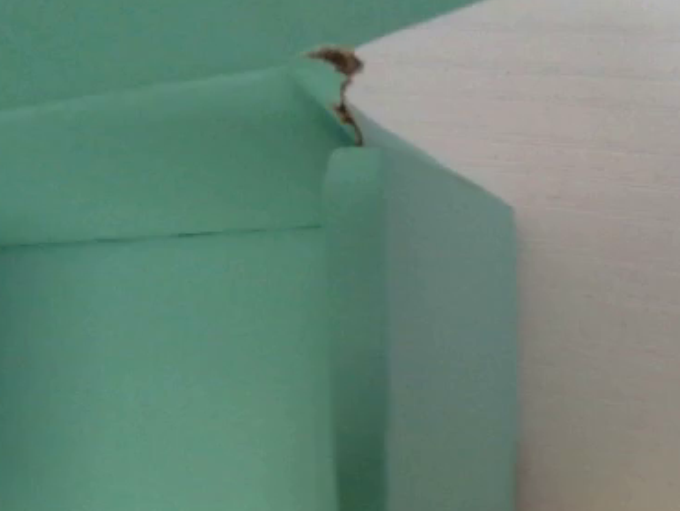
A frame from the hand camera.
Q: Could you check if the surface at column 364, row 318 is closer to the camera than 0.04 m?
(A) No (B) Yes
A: (A) No
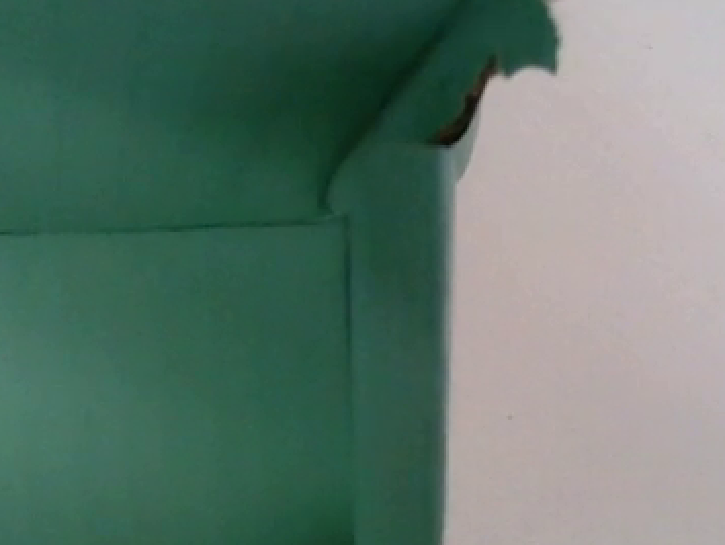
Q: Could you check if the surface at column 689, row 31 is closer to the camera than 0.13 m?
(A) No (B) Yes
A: (A) No
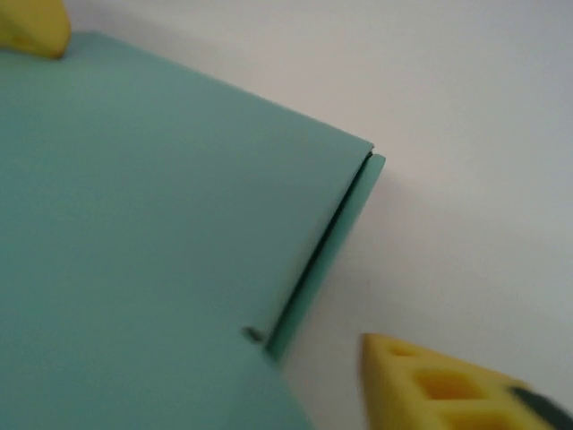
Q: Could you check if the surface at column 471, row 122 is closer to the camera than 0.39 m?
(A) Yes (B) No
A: (A) Yes
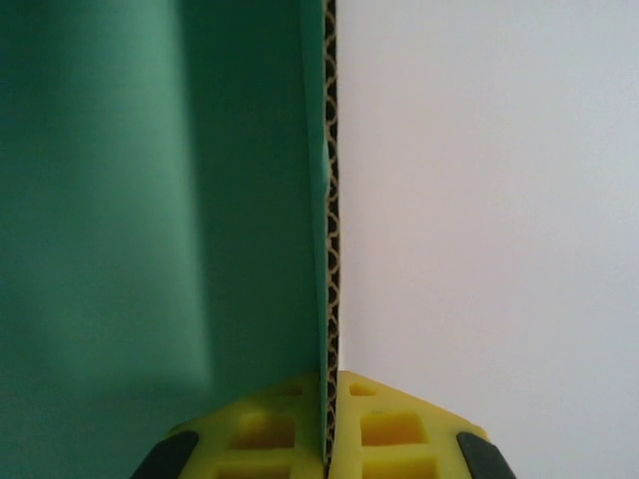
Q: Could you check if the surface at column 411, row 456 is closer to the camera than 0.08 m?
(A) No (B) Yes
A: (B) Yes
